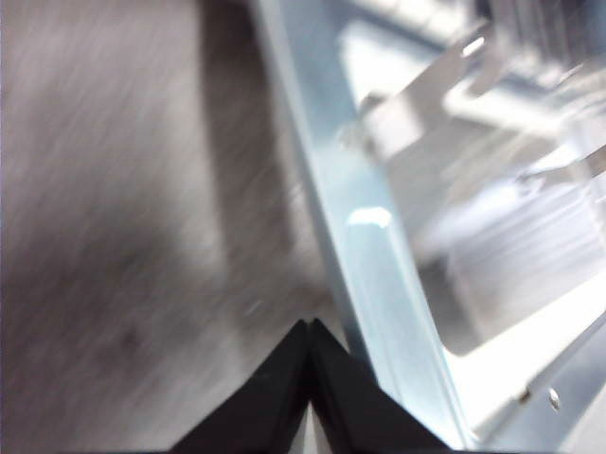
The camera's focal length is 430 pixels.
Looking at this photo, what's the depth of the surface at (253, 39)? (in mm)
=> 185mm or so.
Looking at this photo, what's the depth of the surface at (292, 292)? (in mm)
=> 176mm or so.
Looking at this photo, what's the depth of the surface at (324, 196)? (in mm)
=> 131mm or so.
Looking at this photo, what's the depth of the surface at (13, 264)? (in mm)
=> 114mm or so.
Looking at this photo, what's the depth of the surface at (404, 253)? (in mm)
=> 151mm or so.
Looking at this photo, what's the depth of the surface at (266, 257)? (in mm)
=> 171mm or so.
